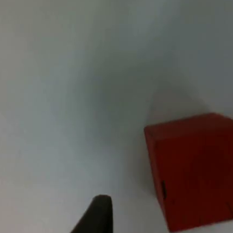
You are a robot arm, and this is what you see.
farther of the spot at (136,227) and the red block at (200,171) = spot at (136,227)
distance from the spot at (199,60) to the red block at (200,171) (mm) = 83
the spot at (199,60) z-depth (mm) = 221
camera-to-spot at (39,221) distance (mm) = 225
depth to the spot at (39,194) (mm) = 224
